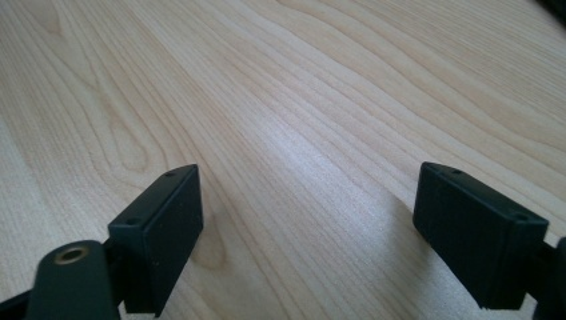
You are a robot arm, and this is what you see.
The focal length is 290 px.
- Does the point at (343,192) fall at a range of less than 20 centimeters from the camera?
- Yes
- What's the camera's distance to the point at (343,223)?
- Around 10.3 centimeters.
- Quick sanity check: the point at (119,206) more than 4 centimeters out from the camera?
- Yes
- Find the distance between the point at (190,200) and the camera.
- Somewhere near 8.0 centimeters.
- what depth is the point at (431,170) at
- Roughly 8.2 centimeters from the viewpoint.
